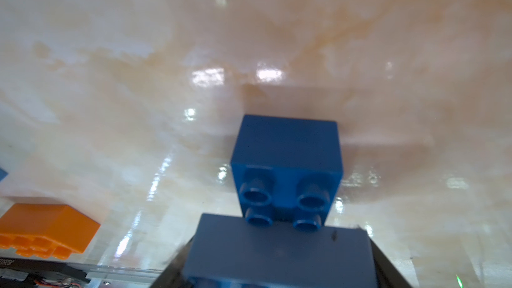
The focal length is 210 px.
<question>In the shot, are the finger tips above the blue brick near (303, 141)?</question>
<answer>no</answer>
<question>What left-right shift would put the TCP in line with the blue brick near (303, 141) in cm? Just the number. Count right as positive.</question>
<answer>0.7</answer>
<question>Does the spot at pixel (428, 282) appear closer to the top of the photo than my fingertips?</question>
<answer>no</answer>
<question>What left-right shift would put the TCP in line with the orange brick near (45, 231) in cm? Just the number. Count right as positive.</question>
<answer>-13.3</answer>
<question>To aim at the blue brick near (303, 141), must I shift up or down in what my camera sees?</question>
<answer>up</answer>
